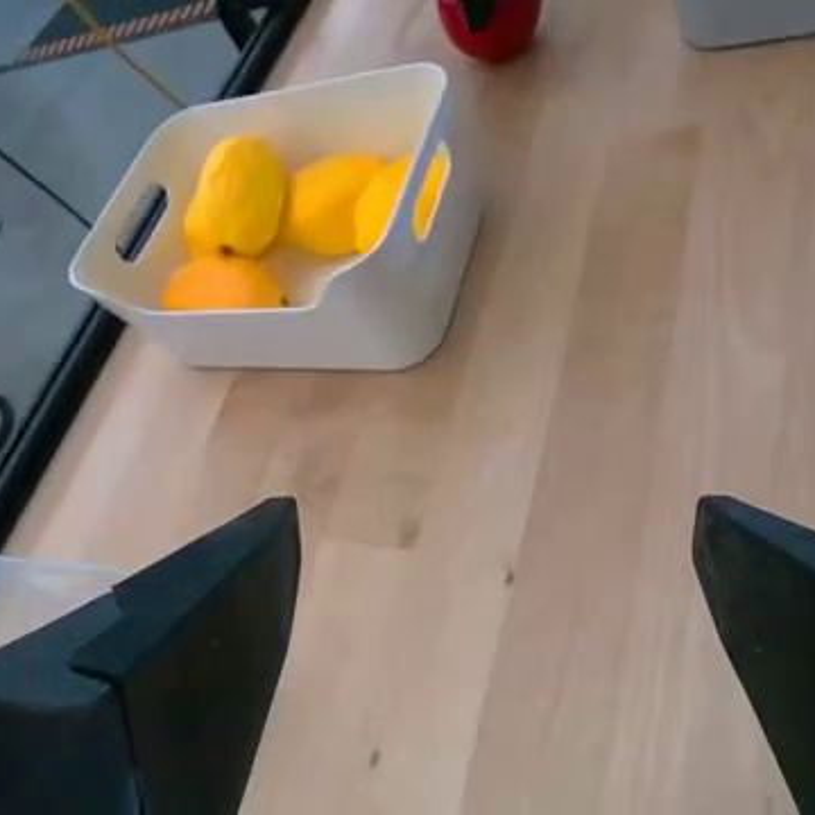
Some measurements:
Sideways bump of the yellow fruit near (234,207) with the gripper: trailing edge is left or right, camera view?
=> right
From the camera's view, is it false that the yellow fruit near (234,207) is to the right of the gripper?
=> yes
